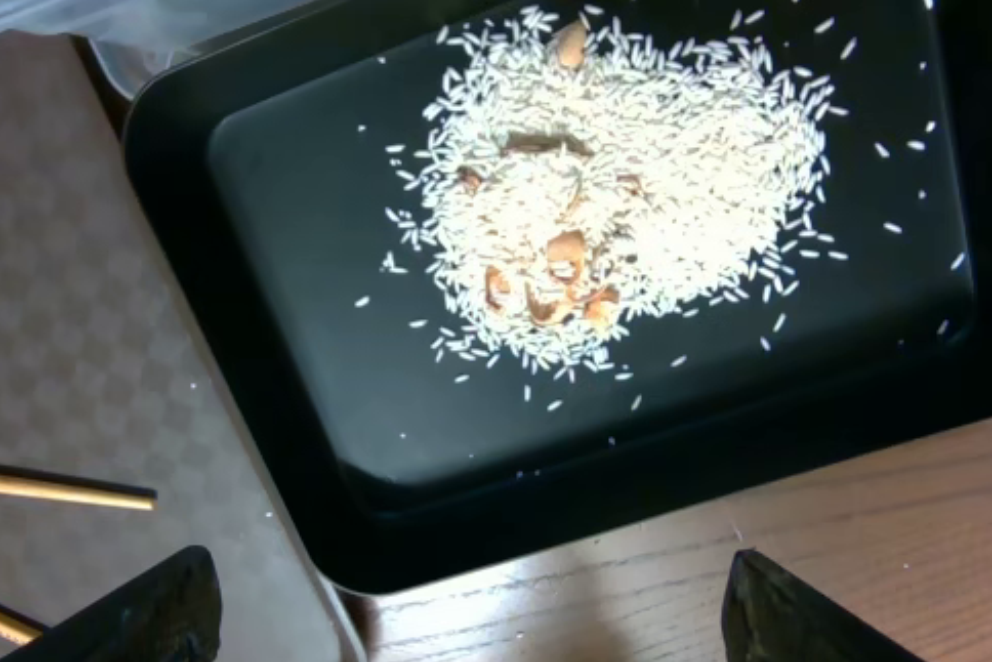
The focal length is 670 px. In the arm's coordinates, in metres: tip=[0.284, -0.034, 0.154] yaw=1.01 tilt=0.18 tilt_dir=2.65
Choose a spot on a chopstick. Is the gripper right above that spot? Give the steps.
Chopstick: at (29, 488)
Where the gripper would land: (471, 349)
Error right in the picture ~ -0.186 m
Error up in the picture ~ -0.063 m
Picture right, in the arm's axes = (cos(yaw), sin(yaw)) = (cos(1.01), sin(1.01)) = (0.532, 0.847)
Picture up, in the arm's axes = (-sin(yaw), cos(yaw)) = (-0.847, 0.532)
Move = error right * picture right + error up * picture up = -0.186 * (0.532, 0.847) + (-0.063) * (-0.847, 0.532) = (-0.046, -0.191) m
Target = tip + move = (0.284, -0.034) + (-0.046, -0.191) = (0.238, -0.225) m
Length of the move = sqrt((-0.046)**2 + (-0.191)**2) = 0.196 m
Lined up (within 0.02 m)? 0.196 >= 0.02, so no
